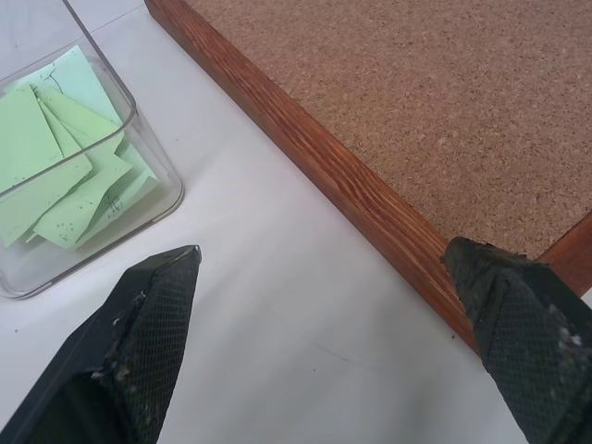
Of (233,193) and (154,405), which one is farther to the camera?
(233,193)

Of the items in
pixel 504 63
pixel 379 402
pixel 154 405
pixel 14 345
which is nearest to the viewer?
pixel 154 405

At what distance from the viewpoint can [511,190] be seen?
154mm

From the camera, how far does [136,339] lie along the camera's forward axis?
6.3 cm

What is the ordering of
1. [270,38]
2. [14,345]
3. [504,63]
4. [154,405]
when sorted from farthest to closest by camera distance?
[270,38] → [504,63] → [14,345] → [154,405]

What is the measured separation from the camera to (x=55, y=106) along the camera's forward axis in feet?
0.697

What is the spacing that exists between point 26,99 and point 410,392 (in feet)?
0.852

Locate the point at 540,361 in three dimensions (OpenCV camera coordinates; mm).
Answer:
(44, 25, 64)

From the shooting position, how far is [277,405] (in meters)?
0.139

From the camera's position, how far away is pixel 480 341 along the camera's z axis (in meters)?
0.084

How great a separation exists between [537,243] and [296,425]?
0.116m

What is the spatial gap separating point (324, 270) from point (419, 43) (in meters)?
0.139

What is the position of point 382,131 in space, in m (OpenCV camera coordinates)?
(0.041, -0.044, 0.175)

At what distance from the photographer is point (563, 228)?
142 millimetres

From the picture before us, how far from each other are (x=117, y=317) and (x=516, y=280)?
0.075 metres

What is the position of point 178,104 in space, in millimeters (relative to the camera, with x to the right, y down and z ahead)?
(-73, -73, 223)

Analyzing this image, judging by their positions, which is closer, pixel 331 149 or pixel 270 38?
pixel 331 149

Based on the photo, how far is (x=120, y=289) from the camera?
71 millimetres

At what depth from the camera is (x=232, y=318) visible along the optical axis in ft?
0.516

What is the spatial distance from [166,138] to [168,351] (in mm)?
161

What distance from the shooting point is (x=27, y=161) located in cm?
19.1

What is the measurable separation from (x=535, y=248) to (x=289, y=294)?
0.100 metres
